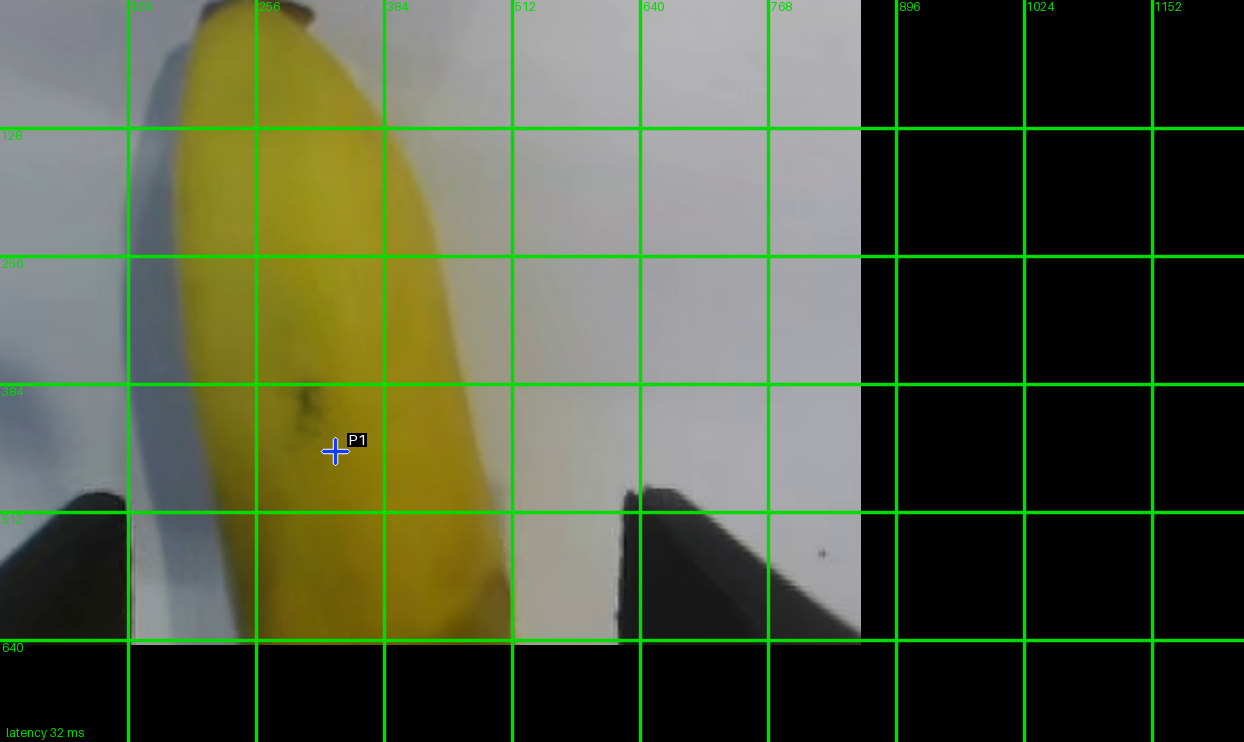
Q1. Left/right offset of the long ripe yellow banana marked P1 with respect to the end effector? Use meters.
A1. 0.005m to the left.

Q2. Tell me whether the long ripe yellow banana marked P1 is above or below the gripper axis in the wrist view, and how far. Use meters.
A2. 0.016m up.

